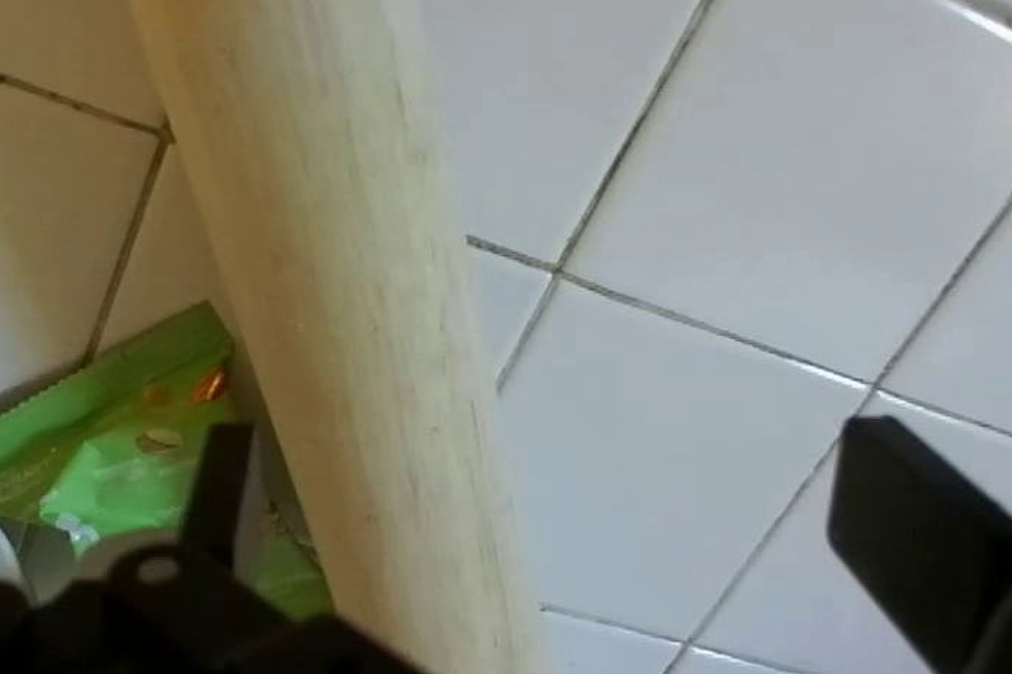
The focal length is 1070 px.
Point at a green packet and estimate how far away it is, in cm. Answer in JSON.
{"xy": [78, 466], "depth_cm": 28.7}
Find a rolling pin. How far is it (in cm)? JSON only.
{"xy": [278, 12], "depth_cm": 19.9}
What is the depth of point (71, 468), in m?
0.286
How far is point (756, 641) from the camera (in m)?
0.372
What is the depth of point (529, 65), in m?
0.264
